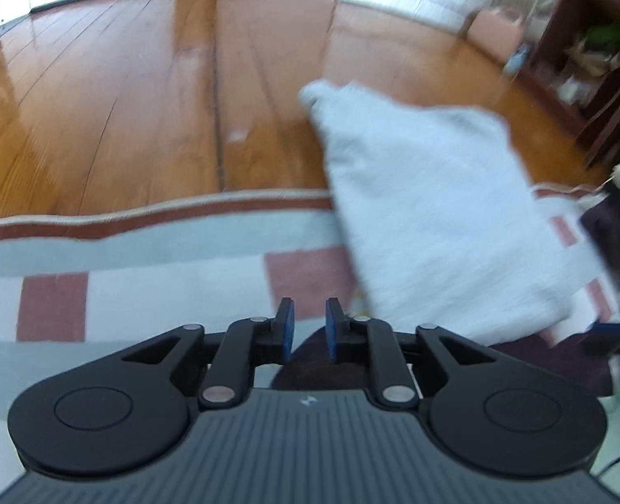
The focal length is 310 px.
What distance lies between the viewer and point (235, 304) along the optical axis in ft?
0.66

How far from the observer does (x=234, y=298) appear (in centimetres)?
20.3

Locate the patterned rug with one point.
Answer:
[172,284]

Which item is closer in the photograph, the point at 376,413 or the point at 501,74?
the point at 376,413

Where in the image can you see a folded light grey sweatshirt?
(431, 198)

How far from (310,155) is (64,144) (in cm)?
28.1

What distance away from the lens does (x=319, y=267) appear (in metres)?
0.23

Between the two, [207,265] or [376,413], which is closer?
[376,413]

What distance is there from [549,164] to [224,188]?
23.09 inches

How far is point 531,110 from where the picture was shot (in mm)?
620

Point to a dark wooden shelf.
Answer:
(583, 62)

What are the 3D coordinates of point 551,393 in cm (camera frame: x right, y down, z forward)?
(6.1, 3.6, 5.3)

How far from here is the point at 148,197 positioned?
0.23 m

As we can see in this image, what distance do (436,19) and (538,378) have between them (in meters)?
1.44

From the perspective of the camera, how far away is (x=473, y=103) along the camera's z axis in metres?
0.49

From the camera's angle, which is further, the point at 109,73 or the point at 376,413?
the point at 109,73

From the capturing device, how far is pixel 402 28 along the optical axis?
73.7 cm

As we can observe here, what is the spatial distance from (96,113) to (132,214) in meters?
0.19

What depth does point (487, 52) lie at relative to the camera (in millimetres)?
913

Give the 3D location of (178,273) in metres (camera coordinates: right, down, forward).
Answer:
(-0.093, 0.016, 0.203)
